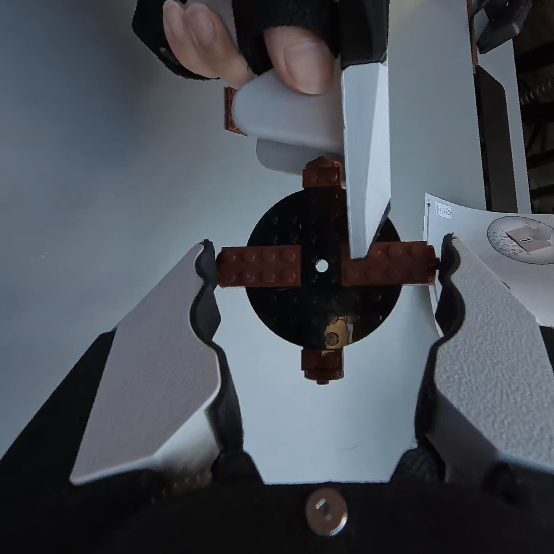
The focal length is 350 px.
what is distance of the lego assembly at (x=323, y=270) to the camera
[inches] About 5 inches from the camera.
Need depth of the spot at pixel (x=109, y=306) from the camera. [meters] The depth is 0.21 meters.
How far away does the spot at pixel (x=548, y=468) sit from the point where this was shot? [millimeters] That's 53 millimeters.
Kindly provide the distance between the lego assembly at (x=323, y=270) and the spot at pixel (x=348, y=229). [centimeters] Estimated: 2 centimeters.
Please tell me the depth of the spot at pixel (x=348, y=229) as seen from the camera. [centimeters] The spot at pixel (x=348, y=229) sits about 13 centimeters away.
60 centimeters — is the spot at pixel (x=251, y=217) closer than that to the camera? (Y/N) Y.
